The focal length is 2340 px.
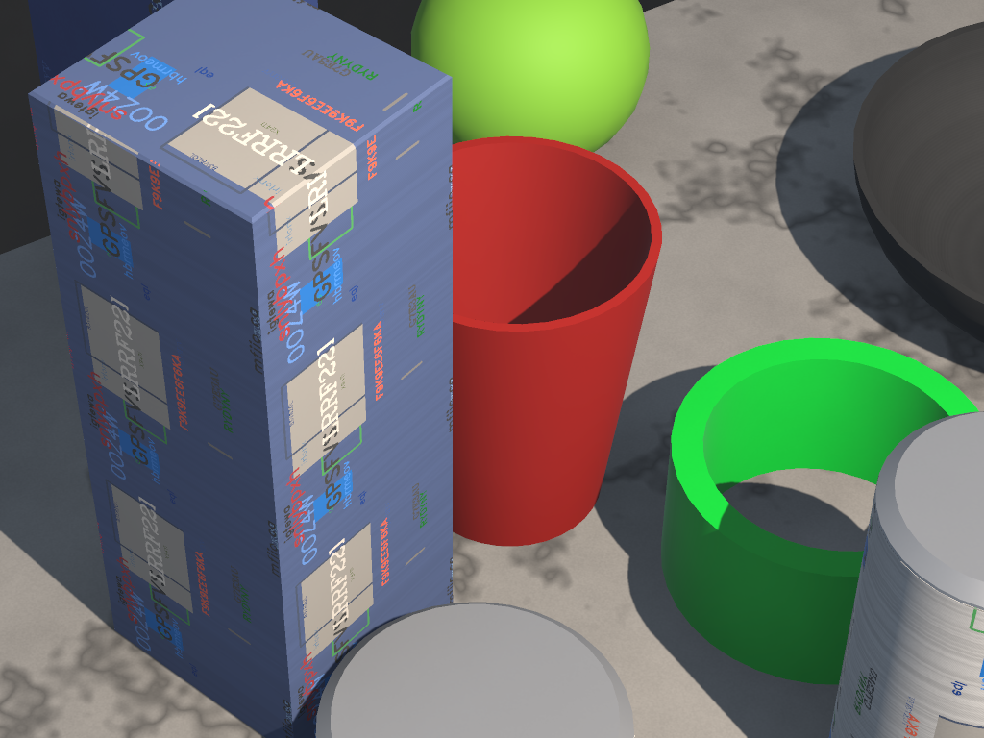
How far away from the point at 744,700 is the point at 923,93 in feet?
0.829

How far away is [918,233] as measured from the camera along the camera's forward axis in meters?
0.796

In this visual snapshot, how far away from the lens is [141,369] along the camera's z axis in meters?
0.584

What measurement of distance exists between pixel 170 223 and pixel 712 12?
1.365 feet

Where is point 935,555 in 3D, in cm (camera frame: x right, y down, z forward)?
(10.4, 4.4, 54.8)

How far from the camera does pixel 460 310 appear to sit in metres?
0.718

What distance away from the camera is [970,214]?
2.671 feet

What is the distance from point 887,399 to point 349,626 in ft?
0.594

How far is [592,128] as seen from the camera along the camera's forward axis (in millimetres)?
800

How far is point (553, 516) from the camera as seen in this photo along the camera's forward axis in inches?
27.66

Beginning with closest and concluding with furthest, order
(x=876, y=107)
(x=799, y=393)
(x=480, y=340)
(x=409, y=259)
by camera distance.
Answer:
(x=409, y=259), (x=480, y=340), (x=799, y=393), (x=876, y=107)

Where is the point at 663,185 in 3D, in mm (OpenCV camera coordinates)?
(61, -65, 831)

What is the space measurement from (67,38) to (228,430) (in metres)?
0.185

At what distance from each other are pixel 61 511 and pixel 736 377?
21.0 centimetres

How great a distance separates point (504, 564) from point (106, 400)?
152mm

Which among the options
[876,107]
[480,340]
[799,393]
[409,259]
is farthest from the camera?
[876,107]

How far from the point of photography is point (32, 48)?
1.167m

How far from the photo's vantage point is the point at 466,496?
0.694m

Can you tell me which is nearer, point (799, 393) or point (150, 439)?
point (150, 439)

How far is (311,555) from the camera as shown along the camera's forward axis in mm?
605

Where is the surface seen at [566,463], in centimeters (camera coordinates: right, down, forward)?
(2.2, 2.8, 68.3)

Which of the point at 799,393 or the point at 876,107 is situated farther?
the point at 876,107

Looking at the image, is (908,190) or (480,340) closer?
(480,340)
